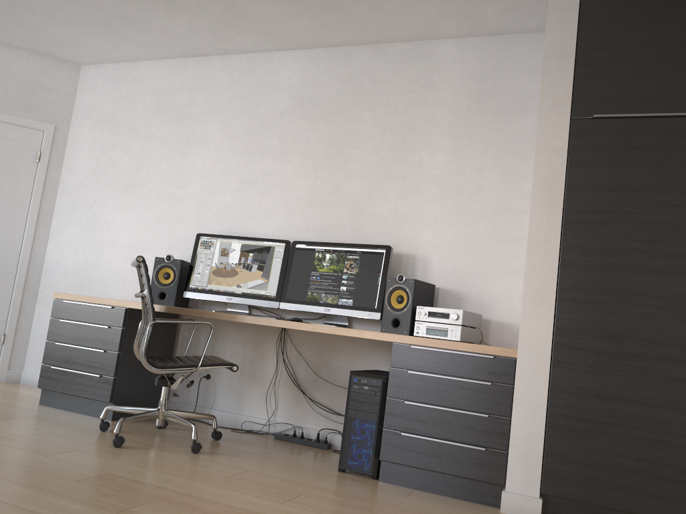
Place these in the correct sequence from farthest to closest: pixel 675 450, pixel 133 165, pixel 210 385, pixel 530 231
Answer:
pixel 133 165 > pixel 210 385 > pixel 530 231 > pixel 675 450

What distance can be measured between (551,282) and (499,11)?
5.60 feet

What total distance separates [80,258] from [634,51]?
409 cm

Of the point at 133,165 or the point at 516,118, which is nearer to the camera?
the point at 516,118

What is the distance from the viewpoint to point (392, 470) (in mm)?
3004

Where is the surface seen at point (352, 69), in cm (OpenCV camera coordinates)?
(7, -130, 410)

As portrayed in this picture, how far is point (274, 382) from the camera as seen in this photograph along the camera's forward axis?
393cm

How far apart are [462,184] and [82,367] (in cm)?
267

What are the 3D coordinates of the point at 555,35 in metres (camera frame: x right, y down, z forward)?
(1.08, -1.13, 3.01)

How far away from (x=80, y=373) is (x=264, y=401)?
1189 mm

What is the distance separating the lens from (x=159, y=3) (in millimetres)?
3892

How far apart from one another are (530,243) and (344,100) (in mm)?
1814

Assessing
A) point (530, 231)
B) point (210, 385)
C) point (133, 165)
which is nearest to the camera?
point (530, 231)

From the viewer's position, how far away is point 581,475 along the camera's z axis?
2.65m

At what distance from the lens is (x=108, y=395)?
368 centimetres

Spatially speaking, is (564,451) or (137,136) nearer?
(564,451)

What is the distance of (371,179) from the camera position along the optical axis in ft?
12.8

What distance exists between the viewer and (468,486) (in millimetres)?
2858

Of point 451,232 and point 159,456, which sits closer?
point 159,456

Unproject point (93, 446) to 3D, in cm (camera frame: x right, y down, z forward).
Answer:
(-126, 96, 300)

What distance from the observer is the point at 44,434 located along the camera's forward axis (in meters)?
3.13

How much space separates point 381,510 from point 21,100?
438 cm

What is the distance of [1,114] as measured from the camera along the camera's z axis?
4.82 m
